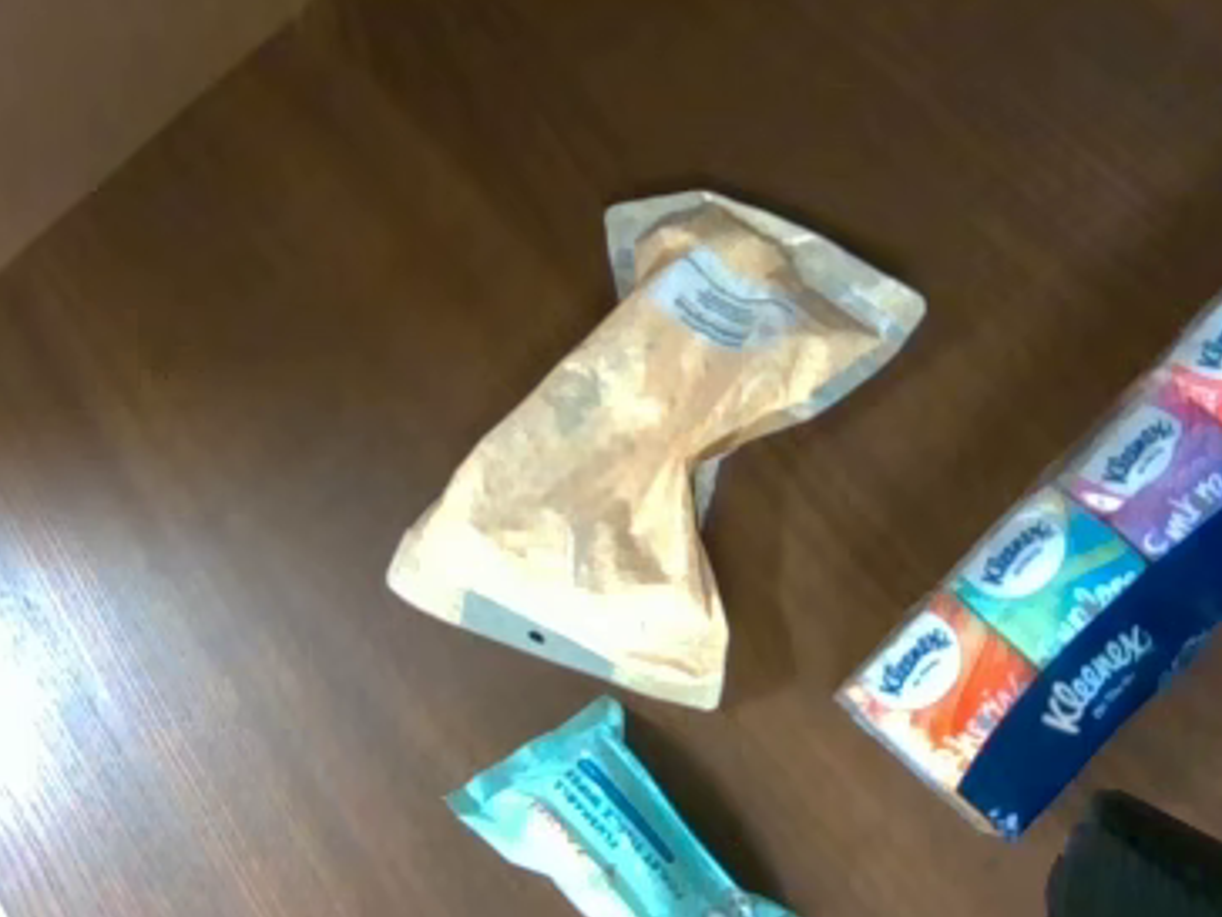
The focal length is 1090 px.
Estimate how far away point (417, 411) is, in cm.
50.3
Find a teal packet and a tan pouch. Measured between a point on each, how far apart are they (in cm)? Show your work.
Teal packet: pixel (569, 807), depth ≈ 40.8 cm
Tan pouch: pixel (552, 555), depth ≈ 44.7 cm
Difference across the image ≈ 9.2 cm
Depth difference = 44.7 − 40.8 = 3.9 cm
Straight-line distance = √(difference across the image² + depth difference²) = √(9.2² + 3.9²) = 10.0 cm
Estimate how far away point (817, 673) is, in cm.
43.8
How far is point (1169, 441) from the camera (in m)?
0.379
